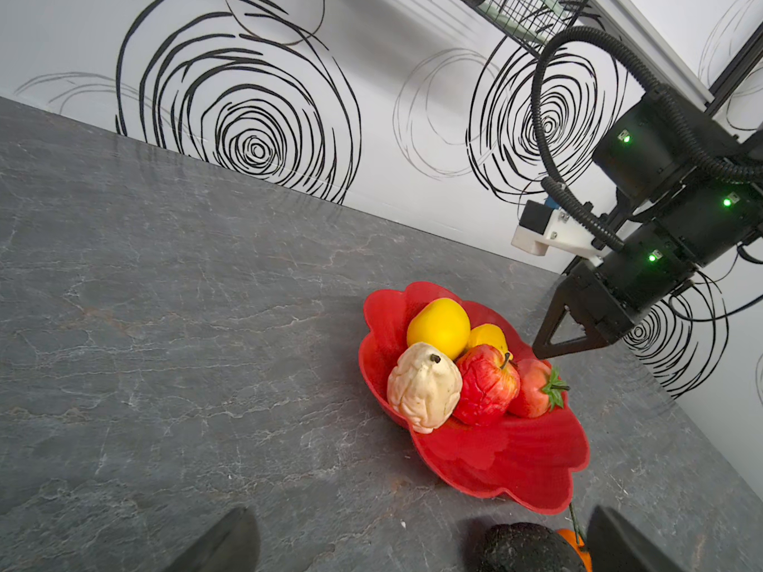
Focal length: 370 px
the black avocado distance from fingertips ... 7.9 inches
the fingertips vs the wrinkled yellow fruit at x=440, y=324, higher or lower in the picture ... lower
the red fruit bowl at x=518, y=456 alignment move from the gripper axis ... 3.9 inches to the right; 8.0 inches down
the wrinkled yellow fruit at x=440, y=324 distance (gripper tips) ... 11.3 inches
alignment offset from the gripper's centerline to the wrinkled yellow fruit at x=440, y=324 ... 0.8 inches to the right; 3.7 inches down
